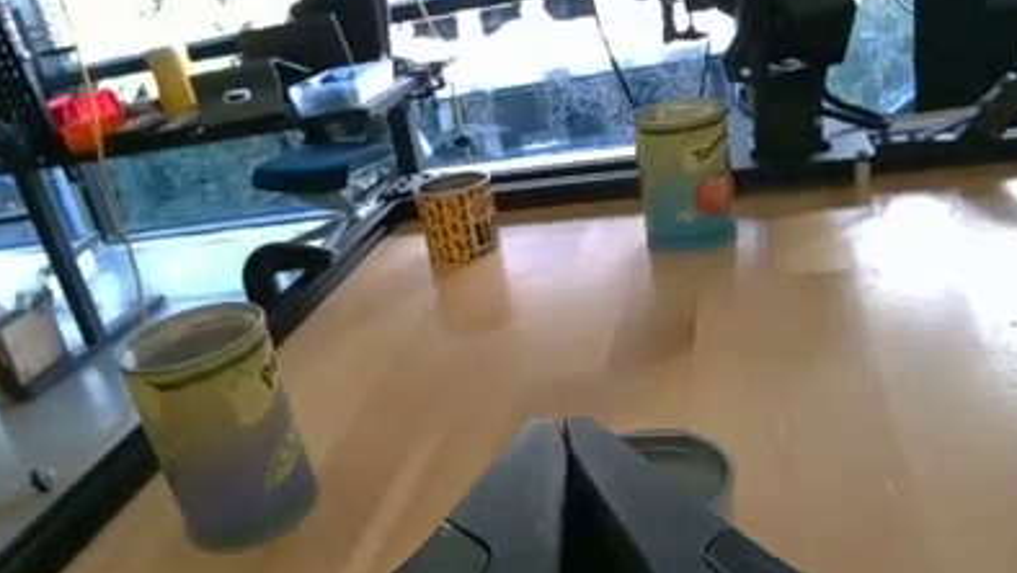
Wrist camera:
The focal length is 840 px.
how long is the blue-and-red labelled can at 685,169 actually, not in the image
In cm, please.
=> 10.4cm.
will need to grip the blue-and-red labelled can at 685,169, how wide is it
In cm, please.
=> 6.2cm.
